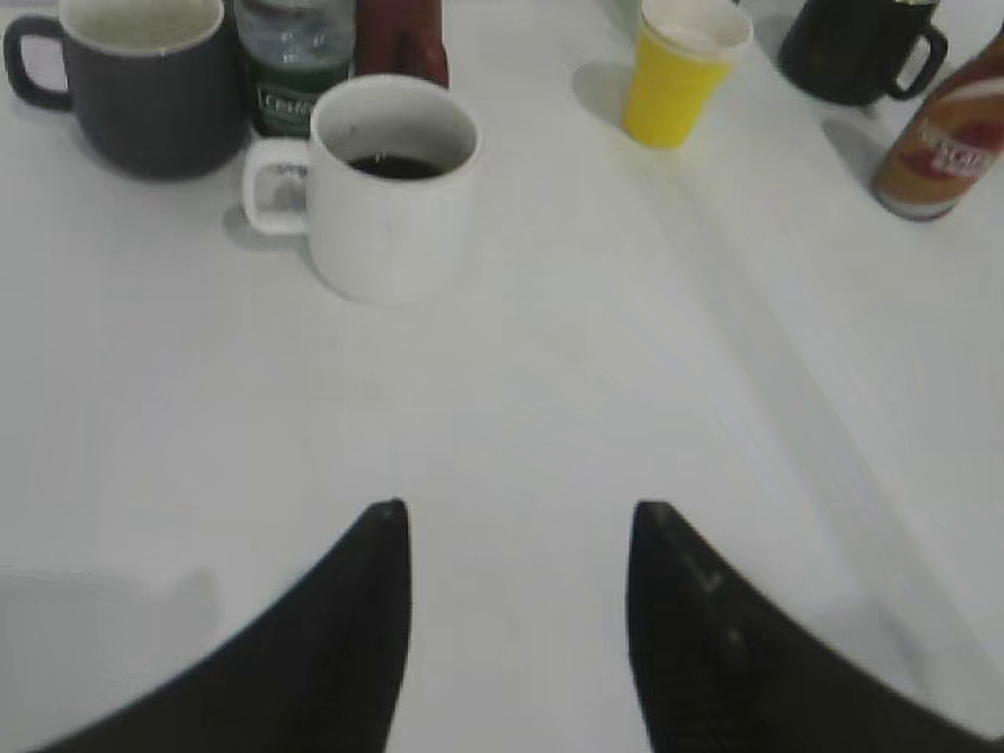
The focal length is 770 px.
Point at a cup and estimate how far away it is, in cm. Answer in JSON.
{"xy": [388, 157], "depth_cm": 41.9}
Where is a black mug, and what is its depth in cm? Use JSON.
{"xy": [154, 101], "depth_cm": 39.3}
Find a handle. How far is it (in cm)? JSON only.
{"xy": [43, 27], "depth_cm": 40.0}
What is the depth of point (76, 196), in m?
0.423
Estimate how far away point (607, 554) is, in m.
0.350
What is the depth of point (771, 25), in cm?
65.6
